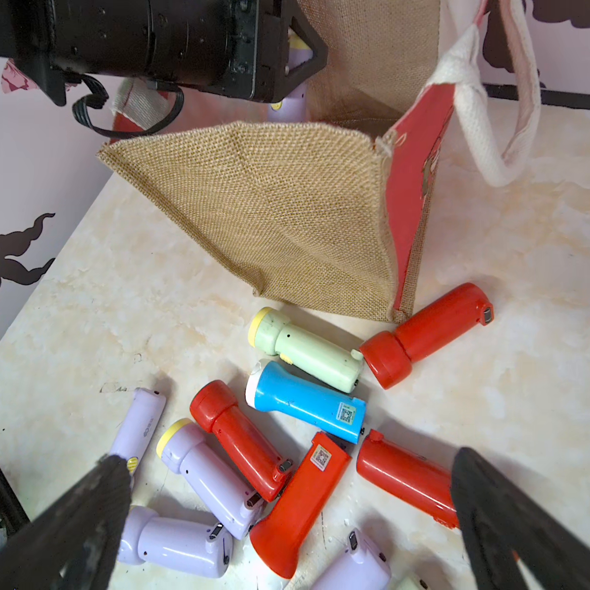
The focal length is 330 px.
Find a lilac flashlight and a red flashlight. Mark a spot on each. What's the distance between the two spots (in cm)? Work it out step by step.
Lilac flashlight: pixel (141, 424), depth ≈ 38.0 cm
Red flashlight: pixel (406, 480), depth ≈ 26.8 cm
Difference across the image ≈ 26.6 cm
Depth difference = 38.0 − 26.8 = 11.2 cm
Total distance = √(difference across the image² + depth difference²) = √(26.6² + 11.2²) = 28.9 cm
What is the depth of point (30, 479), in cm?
44.3
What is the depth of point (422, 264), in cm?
35.9
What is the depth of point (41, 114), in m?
0.56
